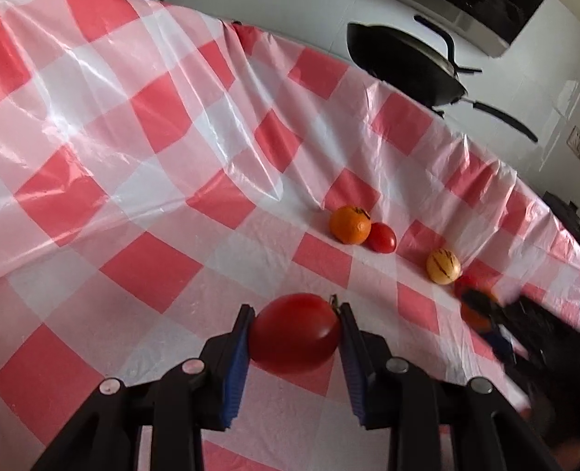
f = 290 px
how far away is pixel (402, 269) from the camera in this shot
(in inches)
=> About 12.7 in from the camera.
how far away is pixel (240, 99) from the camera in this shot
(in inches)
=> About 11.3 in from the camera.
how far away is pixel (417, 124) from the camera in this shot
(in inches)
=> About 11.0 in from the camera.
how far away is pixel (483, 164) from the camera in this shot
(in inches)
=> About 10.8 in from the camera.
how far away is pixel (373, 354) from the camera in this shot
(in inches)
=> About 3.1 in from the camera.
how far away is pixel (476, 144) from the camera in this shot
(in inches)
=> About 10.6 in from the camera.
